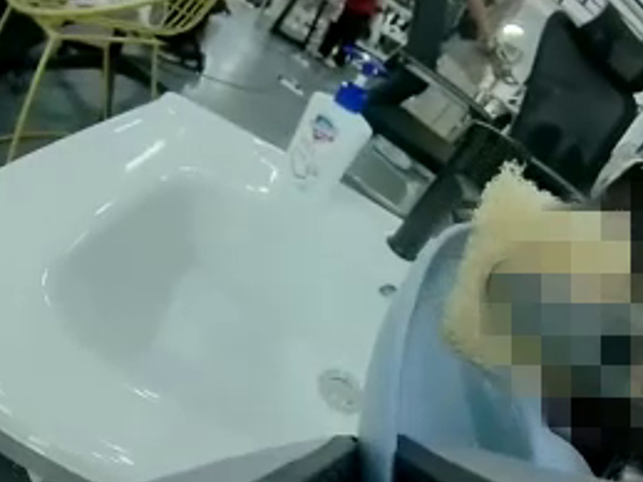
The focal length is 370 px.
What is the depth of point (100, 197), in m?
0.260
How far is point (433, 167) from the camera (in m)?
1.199
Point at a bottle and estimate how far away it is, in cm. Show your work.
Position in the image: (331, 135)
Endpoints: (307, 110), (368, 138)
Apparent span = √((368 - 307)² + (138 - 110)²) = 67 px
Actual span ≈ 7.0 cm
Depth = focal length · actual span / apparent span = 370 · 7.0 / 67 = 38.7 cm
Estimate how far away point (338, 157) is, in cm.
37.4
